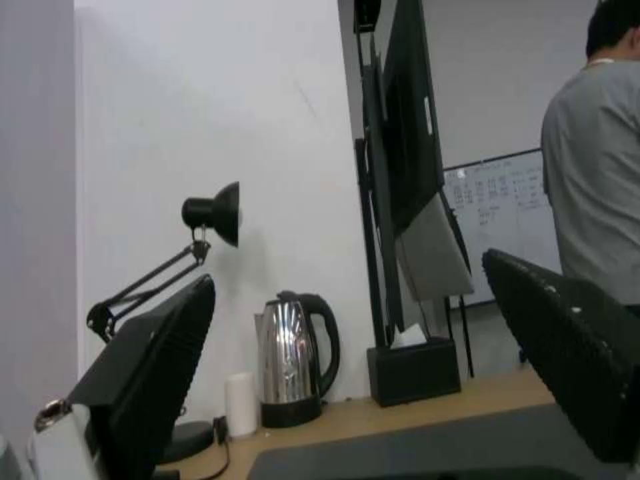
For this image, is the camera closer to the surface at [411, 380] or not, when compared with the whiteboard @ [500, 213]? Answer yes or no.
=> Yes.
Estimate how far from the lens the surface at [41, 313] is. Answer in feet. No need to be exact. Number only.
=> 3
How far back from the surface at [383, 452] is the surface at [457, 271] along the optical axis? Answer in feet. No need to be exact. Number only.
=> 4
